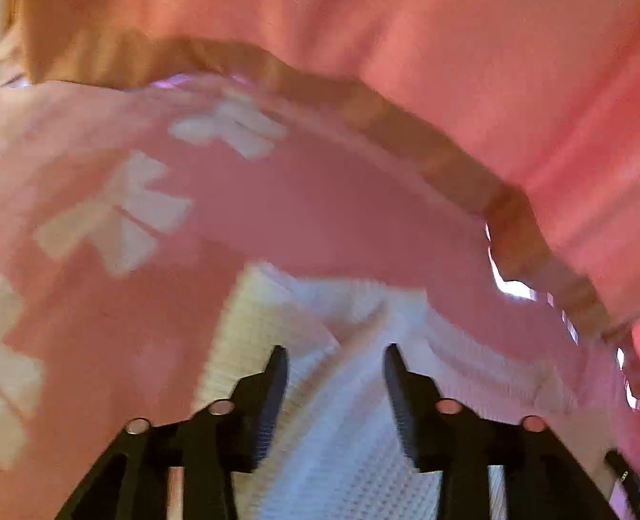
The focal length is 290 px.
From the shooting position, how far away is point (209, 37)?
0.695ft

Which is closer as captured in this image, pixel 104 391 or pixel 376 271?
pixel 104 391

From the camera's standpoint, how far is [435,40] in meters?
0.189

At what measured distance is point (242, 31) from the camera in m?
0.206

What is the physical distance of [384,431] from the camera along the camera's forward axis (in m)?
0.146

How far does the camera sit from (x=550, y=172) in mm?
245

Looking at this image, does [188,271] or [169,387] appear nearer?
[169,387]

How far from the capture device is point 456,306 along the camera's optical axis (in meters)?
0.231

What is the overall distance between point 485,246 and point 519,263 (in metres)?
0.047

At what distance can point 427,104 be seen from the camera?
24.2 centimetres

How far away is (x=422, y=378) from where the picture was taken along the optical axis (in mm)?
89

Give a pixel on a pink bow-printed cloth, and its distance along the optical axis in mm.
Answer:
(312, 213), 227 mm

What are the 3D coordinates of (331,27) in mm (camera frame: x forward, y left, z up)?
(205, -7, 211)

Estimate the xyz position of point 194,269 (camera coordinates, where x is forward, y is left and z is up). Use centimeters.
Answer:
(16.9, 7.7, -0.5)

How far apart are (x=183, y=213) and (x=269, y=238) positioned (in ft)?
0.211

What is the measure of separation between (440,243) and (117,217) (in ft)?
0.902

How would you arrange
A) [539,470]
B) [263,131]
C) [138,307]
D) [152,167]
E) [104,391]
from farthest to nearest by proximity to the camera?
[263,131]
[152,167]
[138,307]
[104,391]
[539,470]

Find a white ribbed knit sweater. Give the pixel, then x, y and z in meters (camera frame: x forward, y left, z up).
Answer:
[336,466], at (0.128, -0.007, -0.109)

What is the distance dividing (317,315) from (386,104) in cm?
21.7
